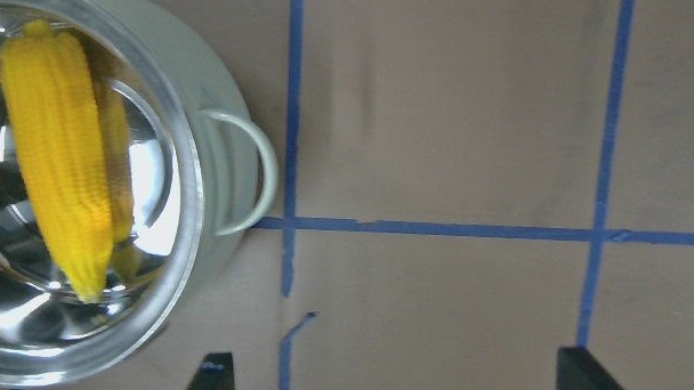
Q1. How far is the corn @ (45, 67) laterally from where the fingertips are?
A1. 7.8 inches to the left to line up with the corn @ (45, 67).

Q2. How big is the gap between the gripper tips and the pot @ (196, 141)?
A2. The fingertips are 6.4 inches from the pot.

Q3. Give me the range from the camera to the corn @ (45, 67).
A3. Approximately 12.4 inches.

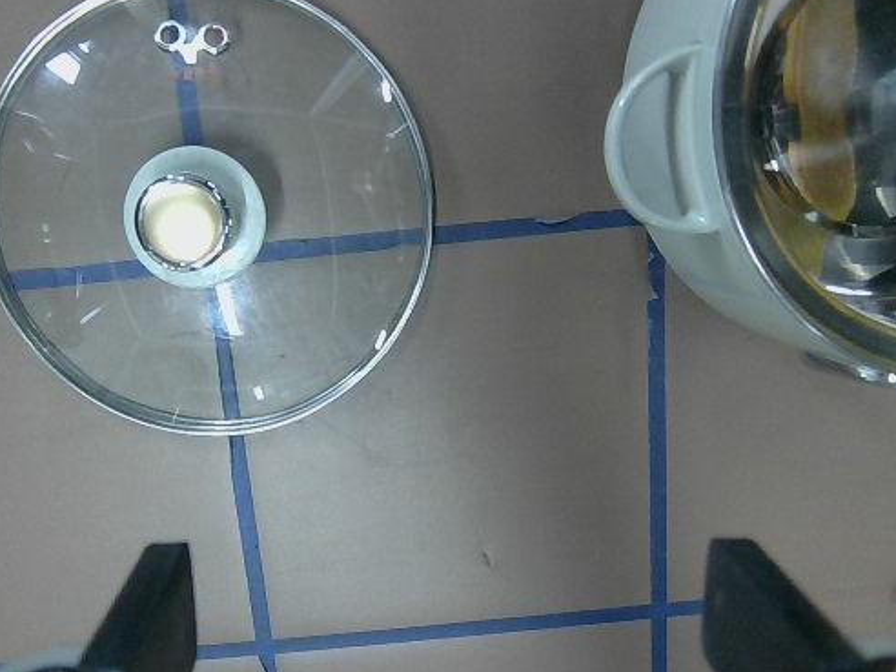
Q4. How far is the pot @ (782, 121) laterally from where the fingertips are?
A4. 6.7 inches to the right to line up with the pot @ (782, 121).

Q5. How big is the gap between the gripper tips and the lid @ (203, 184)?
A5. The fingertips are 10.8 inches from the lid @ (203, 184).

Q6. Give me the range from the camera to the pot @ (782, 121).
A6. Approximately 16.0 inches.

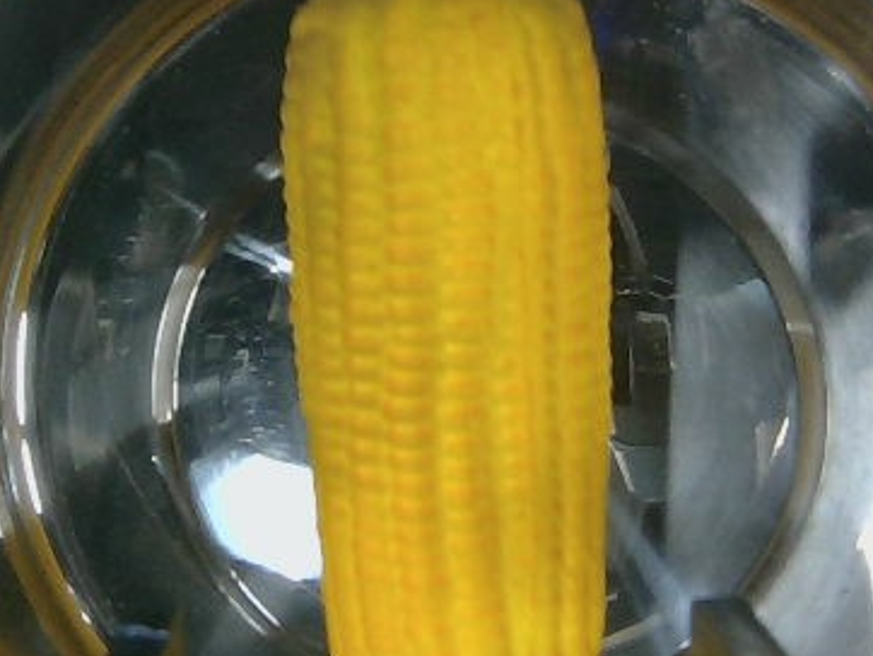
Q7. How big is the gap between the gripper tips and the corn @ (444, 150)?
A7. The fingertips are 2.9 inches from the corn.

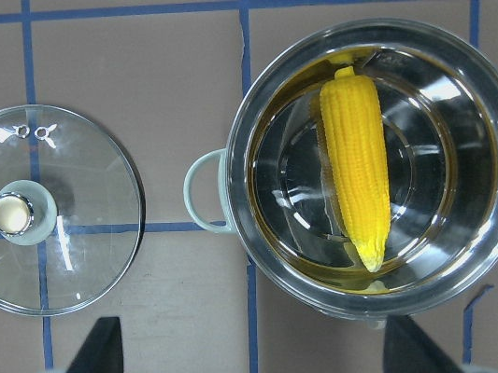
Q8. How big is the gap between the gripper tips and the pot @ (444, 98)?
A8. The fingertips are 12.4 inches from the pot.

